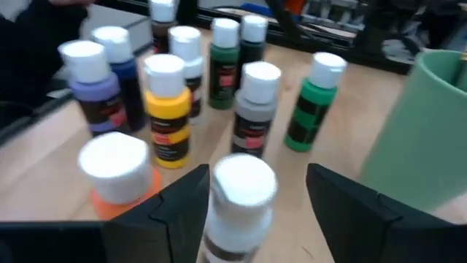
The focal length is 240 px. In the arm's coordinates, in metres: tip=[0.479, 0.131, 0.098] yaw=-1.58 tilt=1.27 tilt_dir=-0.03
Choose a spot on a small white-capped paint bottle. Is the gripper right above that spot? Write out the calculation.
Small white-capped paint bottle: pixel (238, 201)
Going straight down, the gripper lands at: (257, 173)
Gap right in the picture ≈ -0.009 m
Gap up in the picture ≈ -0.017 m
Picture right, in the arm's axes = (cos(yaw), sin(yaw)) = (cos(-1.58), sin(-1.58)) = (-0.009, -1.000)
Picture up, in the arm's axes = (-sin(yaw), cos(yaw)) = (1.000, -0.009)
Move = gap right · picture right + gap up · picture up = -0.009 · (-0.009, -1.000) + (-0.017) · (1.000, -0.009) = (-0.017, 0.009) m
New position = tip + move = (0.479, 0.131) + (-0.017, 0.009) = (0.462, 0.140) m
Distance to move = √((-0.017)² + 0.009²) = 0.019 m
Lined up (within 0.02 m)? 0.019 < 0.02, so yes
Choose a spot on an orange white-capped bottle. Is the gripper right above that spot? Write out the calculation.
Orange white-capped bottle: pixel (117, 172)
Going straight down, the gripper lands at: (257, 173)
Gap right in the picture ≈ -0.059 m
Gap up in the picture ≈ -0.009 m
Picture right, in the arm's axes = (cos(yaw), sin(yaw)) = (cos(-1.58), sin(-1.58)) = (-0.009, -1.000)
Picture up, in the arm's axes = (-sin(yaw), cos(yaw)) = (1.000, -0.009)
Move = gap right · picture right + gap up · picture up = -0.059 · (-0.009, -1.000) + (-0.009) · (1.000, -0.009) = (-0.008, 0.059) m
New position = tip + move = (0.479, 0.131) + (-0.008, 0.059) = (0.471, 0.190) m
Distance to move = √((-0.008)² + 0.059²) = 0.060 m
Lined up (within 0.02 m)? 0.060 ≥ 0.02, so no
